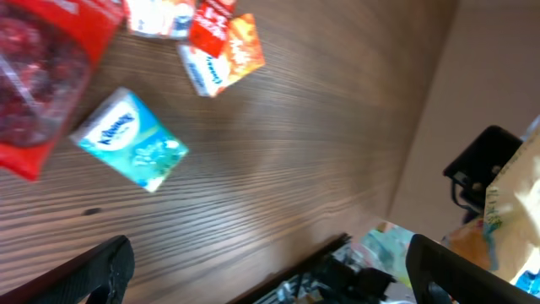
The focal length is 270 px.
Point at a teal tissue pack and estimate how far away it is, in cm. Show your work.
Position in the image: (131, 138)
Edges: (95, 110), (166, 176)
Size in the image = sqrt((166 - 95)**2 + (176 - 110)**2) = 97 px
Physical size ~ 7.3 cm
Depth = focal length * physical size / size in the image = 270 * 7.3 / 97 = 20.3 cm
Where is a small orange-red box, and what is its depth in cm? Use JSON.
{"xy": [224, 51], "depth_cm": 23.7}
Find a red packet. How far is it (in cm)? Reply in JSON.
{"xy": [35, 76], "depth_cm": 14.0}
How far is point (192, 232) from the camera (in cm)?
32.1
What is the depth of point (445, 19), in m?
0.794
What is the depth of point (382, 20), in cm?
50.6
